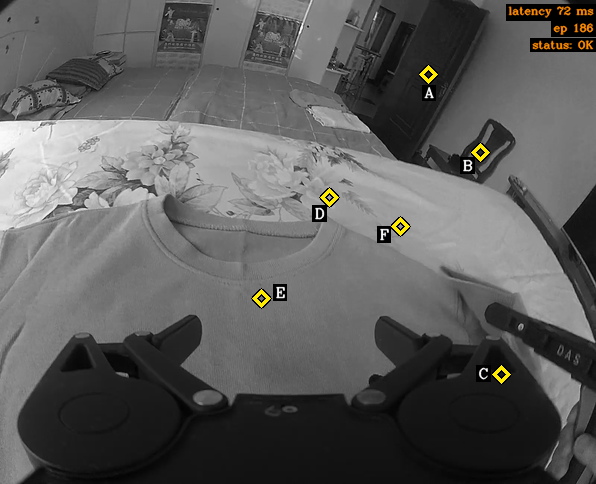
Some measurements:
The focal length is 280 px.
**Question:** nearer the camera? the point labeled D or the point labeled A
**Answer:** point labeled D

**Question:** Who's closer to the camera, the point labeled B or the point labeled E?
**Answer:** point labeled E

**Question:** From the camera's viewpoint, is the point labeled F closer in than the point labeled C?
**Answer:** no

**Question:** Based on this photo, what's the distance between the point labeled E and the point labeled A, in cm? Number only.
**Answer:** 322.3

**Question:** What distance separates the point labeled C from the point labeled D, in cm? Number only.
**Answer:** 31.8

